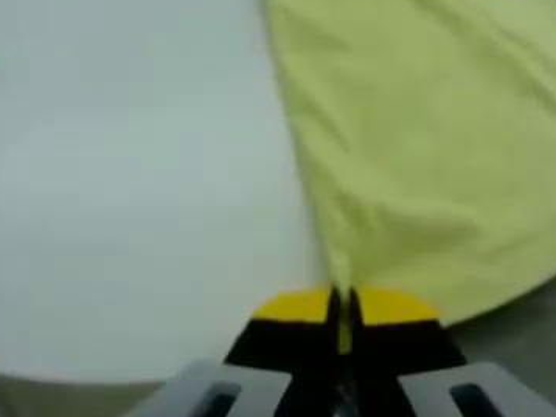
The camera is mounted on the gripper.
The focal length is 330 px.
> How far off is pixel <471, 143> from whoever took this picture (inches)? No need to be exact.
6
> Pixel <448, 320> and pixel <396, 37>: which is further from the camera?
pixel <396, 37>
> Pixel <345, 171> vs pixel <376, 0>: is the first one nearer the camera?
Yes.
> At what distance from the camera does pixel <275, 284> appear (inches)? No need to be exact.
5
> Pixel <448, 320> from pixel <396, 37>, distance (inches)? No need to be exact.
6
> Estimate depth: pixel <134, 137>. Report lengths in inches. No need to be exact.
5
